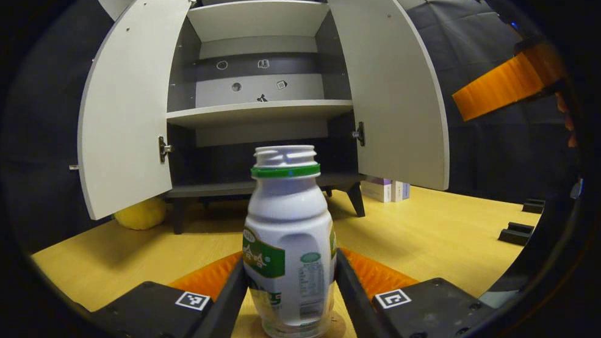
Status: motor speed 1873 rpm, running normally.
<question>Tell me how far into the scene the surface at [297, 144] sits, measured from the camera. A rough figure will do.</question>
<answer>Approximately 69 centimeters.</answer>
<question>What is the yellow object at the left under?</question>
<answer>It is under the cabinet's open left door.</answer>
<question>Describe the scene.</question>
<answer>A gripper with black and orange fingers is around a white object in the foreground. Behind it, a cabinet with open white doors stands on a yellow wood-like surface. Dark fabric hangs in the background.</answer>
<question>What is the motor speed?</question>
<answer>1873 rpm</answer>
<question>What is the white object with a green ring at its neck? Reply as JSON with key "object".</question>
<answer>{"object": "bottle"}</answer>
